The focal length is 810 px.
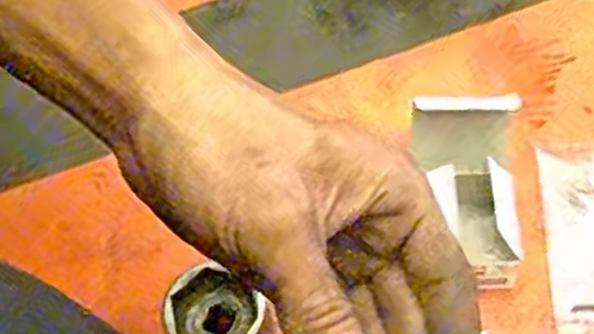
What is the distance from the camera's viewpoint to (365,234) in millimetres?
263

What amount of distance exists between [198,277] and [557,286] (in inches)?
7.76

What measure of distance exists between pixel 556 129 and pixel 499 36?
85mm

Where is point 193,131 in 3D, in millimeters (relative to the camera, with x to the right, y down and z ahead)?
(-31, -10, 245)

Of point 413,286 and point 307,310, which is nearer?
point 307,310

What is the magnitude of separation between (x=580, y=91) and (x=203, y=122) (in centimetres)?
34.6

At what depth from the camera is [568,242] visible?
18.09 inches

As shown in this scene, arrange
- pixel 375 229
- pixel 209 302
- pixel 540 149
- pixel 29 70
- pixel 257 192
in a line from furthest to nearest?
pixel 540 149 → pixel 209 302 → pixel 29 70 → pixel 375 229 → pixel 257 192

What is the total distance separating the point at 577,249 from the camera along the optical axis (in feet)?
1.50

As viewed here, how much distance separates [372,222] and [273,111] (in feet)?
0.16

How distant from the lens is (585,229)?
1.521ft

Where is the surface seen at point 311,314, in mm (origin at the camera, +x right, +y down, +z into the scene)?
(4, 43, 237)

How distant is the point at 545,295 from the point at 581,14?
0.22 m

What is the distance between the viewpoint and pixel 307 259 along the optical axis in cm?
23.9

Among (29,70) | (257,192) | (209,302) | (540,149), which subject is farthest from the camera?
(540,149)

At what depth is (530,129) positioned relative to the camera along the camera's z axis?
1.658 ft

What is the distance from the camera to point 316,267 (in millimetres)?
240

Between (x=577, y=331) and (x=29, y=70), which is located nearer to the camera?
(x=29, y=70)

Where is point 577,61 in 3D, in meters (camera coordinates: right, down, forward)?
(0.187, -0.070, 0.532)

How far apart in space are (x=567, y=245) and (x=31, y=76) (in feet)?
1.01

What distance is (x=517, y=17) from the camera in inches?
22.09

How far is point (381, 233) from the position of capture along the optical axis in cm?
26.1

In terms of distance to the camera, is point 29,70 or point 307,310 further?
point 29,70
